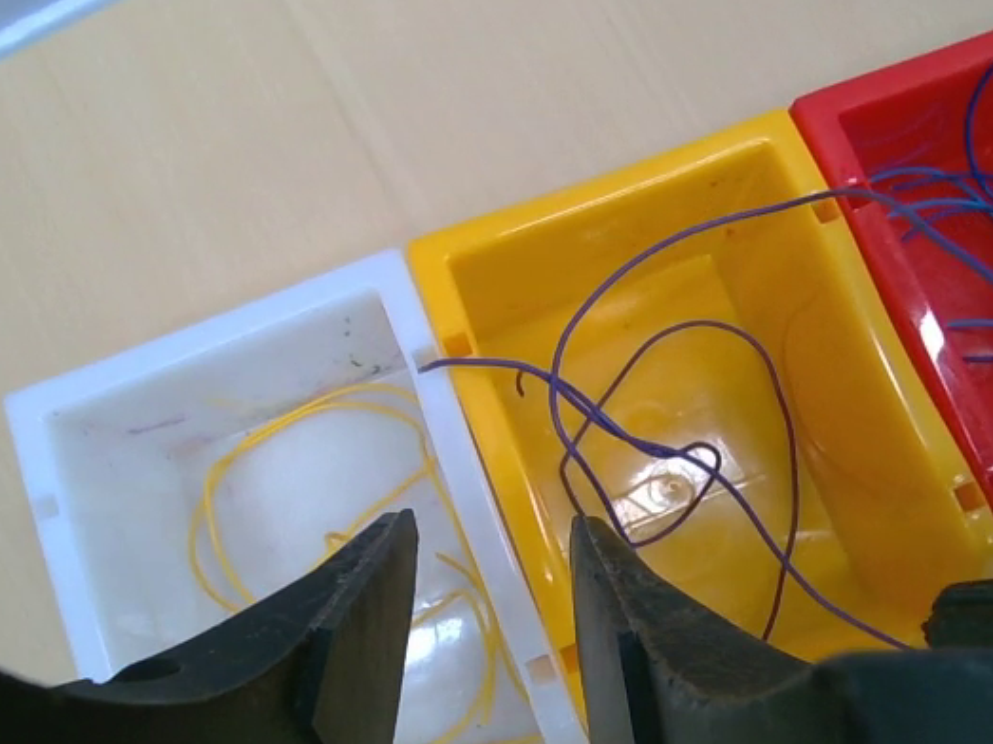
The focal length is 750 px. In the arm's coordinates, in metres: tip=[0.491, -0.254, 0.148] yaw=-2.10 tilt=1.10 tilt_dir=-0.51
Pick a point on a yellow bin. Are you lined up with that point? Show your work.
Yellow bin: pixel (900, 526)
Where the gripper would land if it went straight down: (505, 547)
Error right in the picture ≈ 0.118 m
Error up in the picture ≈ 0.008 m
Picture right, in the arm's axes = (cos(yaw), sin(yaw)) = (cos(-2.10), sin(-2.10)) = (-0.505, -0.863)
Picture up, in the arm's axes = (-sin(yaw), cos(yaw)) = (0.863, -0.505)
Move = error right * picture right + error up * picture up = 0.118 * (-0.505, -0.863) + 0.008 * (0.863, -0.505) = (-0.053, -0.106) m
New position = tip + move = (0.491, -0.254) + (-0.053, -0.106) = (0.438, -0.360) m
Distance to move = sqrt((-0.053)^2 + (-0.106)^2) = 0.119 m
Lined up (within 0.02 m)? 0.119 >= 0.02, so no
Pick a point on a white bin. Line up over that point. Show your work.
White bin: pixel (120, 437)
Where the gripper would land if it went straight down: (505, 547)
Error right in the picture ≈ -0.129 m
Error up in the picture ≈ 0.039 m
Picture right, in the arm's axes = (cos(yaw), sin(yaw)) = (cos(-2.10), sin(-2.10)) = (-0.505, -0.863)
Picture up, in the arm's axes = (-sin(yaw), cos(yaw)) = (0.863, -0.505)
Move = error right * picture right + error up * picture up = -0.129 * (-0.505, -0.863) + 0.039 * (0.863, -0.505) = (0.099, 0.092) m
New position = tip + move = (0.491, -0.254) + (0.099, 0.092) = (0.590, -0.162) m
Distance to move = sqrt(0.099^2 + 0.092^2) = 0.135 m
Lined up before the move (within 0.02 m)? 0.135 >= 0.02, so no
